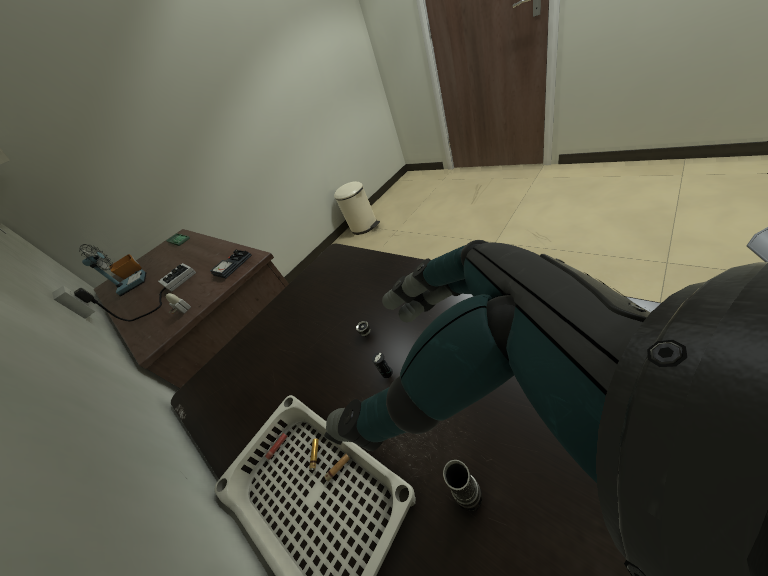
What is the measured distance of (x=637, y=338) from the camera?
0.04 metres

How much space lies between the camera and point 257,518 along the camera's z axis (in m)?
0.42

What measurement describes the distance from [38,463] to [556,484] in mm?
542

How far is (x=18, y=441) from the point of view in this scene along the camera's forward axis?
271 millimetres

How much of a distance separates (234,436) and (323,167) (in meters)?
2.16

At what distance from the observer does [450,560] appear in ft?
1.08

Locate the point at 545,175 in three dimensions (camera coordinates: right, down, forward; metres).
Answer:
(1.226, -0.854, 2.161)

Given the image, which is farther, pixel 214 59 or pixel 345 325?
pixel 214 59

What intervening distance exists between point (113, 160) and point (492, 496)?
1.99 m

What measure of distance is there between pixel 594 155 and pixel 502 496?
2474mm

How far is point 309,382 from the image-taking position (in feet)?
1.90

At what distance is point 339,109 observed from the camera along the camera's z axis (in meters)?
2.29

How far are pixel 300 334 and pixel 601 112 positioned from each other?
92.95 inches

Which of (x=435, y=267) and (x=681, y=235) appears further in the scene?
(x=681, y=235)

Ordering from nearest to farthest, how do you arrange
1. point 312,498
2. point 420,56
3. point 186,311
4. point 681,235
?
point 312,498 → point 186,311 → point 681,235 → point 420,56

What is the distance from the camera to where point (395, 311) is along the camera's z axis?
63.7 centimetres

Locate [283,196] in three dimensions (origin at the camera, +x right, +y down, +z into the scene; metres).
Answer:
(-0.738, -0.672, 2.091)

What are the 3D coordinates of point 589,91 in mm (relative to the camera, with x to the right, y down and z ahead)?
(1313, -1256, 1820)

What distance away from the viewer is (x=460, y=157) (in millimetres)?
2643

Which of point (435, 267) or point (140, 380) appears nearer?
point (435, 267)

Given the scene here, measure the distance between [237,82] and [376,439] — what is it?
88.42 inches

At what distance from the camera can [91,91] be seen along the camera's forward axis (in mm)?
1290

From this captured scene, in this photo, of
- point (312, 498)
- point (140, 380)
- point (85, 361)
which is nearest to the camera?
point (312, 498)
